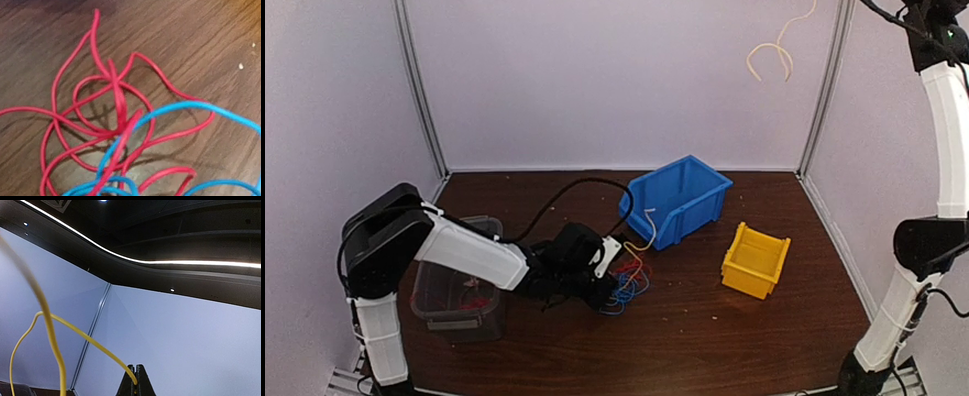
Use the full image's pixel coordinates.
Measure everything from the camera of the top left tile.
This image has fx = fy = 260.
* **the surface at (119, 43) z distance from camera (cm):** 14
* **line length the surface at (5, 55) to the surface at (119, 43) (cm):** 6
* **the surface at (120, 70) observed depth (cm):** 14
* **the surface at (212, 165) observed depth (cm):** 12
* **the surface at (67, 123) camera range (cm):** 12
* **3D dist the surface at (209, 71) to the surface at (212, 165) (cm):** 5
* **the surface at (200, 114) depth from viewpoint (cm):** 13
